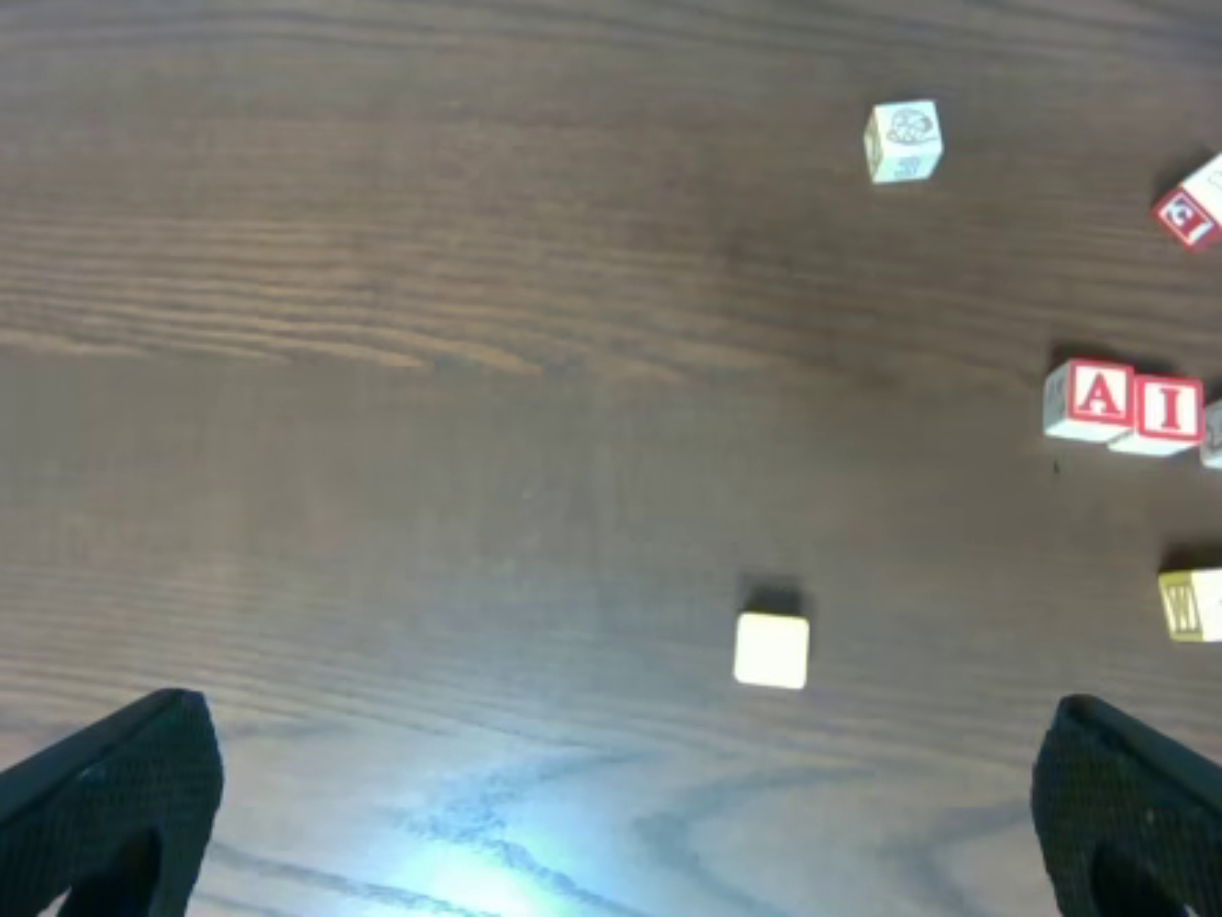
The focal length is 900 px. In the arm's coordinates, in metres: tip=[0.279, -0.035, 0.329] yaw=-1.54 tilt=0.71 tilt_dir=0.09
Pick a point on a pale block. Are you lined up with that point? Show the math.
Pale block: at (772, 631)
Spot straight below the gripper: (649, 674)
Error right in the picture: about 0.055 m
Error up in the picture: about 0.019 m
Picture right, in the arm's axes = (cos(yaw), sin(yaw)) = (cos(-1.54), sin(-1.54)) = (0.031, -1.000)
Picture up, in the arm's axes = (-sin(yaw), cos(yaw)) = (1.000, 0.031)
Move = error right * picture right + error up * picture up = 0.055 * (0.031, -1.000) + 0.019 * (1.000, 0.031) = (0.021, -0.054) m
New position = tip + move = (0.279, -0.035) + (0.021, -0.054) = (0.300, -0.089) m
Length of the move = sqrt(0.021^2 + (-0.054)^2) = 0.058 m
Lined up (within 0.02 m)? 0.058 >= 0.02, so no
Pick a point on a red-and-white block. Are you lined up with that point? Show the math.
Red-and-white block: at (1165, 433)
Spot straight below the gripper: (649, 674)
Error right in the picture: about 0.232 m
Error up in the picture: about 0.107 m
Picture right, in the arm's axes = (cos(yaw), sin(yaw)) = (cos(-1.54), sin(-1.54)) = (0.031, -1.000)
Picture up, in the arm's axes = (-sin(yaw), cos(yaw)) = (1.000, 0.031)
Move = error right * picture right + error up * picture up = 0.232 * (0.031, -1.000) + 0.107 * (1.000, 0.031) = (0.114, -0.229) m
New position = tip + move = (0.279, -0.035) + (0.114, -0.229) = (0.393, -0.264) m
Length of the move = sqrt(0.114^2 + (-0.229)^2) = 0.256 m
Lined up (within 0.02 m)? 0.256 >= 0.02, so no
